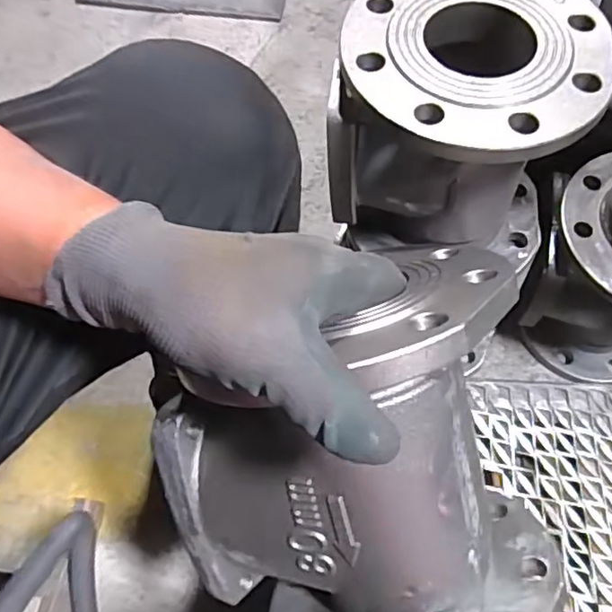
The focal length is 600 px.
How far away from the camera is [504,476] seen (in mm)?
517

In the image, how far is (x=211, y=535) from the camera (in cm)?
38.4

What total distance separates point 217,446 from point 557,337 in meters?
0.517

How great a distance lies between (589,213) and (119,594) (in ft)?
2.087

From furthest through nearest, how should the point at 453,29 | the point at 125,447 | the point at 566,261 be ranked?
the point at 125,447
the point at 566,261
the point at 453,29

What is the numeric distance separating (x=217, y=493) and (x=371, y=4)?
356mm

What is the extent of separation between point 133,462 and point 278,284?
0.568 m

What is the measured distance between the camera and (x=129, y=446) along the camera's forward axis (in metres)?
0.761

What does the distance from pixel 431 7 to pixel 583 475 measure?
40.8cm

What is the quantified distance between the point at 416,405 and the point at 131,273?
0.156 metres

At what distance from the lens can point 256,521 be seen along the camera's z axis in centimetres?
36.4

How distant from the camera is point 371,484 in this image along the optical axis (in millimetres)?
325

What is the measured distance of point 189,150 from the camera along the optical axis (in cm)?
33.2

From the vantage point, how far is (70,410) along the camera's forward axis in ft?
2.513

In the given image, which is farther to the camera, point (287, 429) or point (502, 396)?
point (502, 396)

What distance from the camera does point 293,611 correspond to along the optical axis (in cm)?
41.3

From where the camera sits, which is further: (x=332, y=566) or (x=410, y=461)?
(x=332, y=566)

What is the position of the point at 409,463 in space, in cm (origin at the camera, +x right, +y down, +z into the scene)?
(5.7, 8.3, 31.8)

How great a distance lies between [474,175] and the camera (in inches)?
17.33

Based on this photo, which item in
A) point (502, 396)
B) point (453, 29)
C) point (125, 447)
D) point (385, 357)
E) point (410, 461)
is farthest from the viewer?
point (125, 447)

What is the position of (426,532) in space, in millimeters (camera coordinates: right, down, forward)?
(68, 124, 332)

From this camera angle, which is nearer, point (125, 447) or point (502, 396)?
point (502, 396)

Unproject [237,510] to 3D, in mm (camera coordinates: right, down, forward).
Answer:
(-38, 120, 369)
